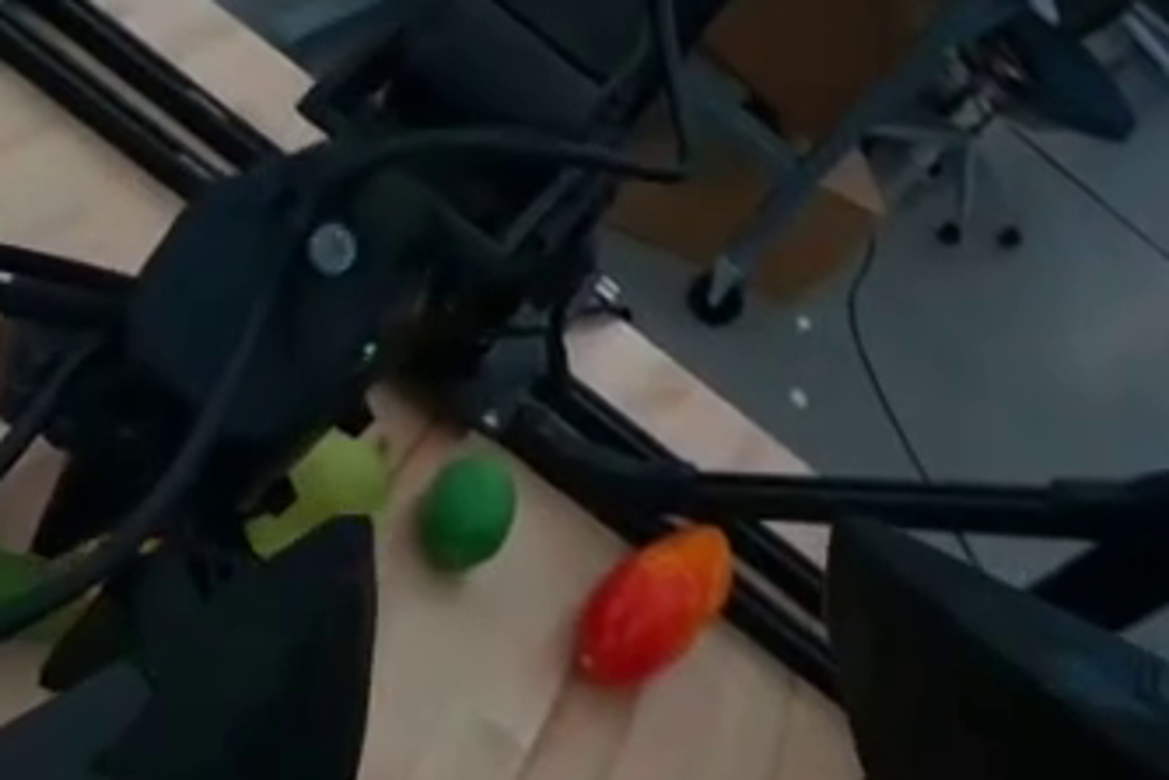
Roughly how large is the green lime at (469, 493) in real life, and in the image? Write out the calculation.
True size ≈ 5.8 cm
Edges: (469, 456), (469, 564)
Size in pixels = 564 - 456 = 108 px
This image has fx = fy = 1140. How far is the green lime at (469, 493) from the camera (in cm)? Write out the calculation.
Depth = focal length · true size / size in pixels = 1140 · 5.8 / 108 = 61.2 cm
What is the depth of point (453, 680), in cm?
56.8
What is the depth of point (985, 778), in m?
0.079
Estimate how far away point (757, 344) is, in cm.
249.5
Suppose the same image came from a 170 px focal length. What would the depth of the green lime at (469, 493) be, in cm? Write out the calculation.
Depth = focal length · true size / size in pixels = 170 · 5.8 / 108 = 9.1 cm
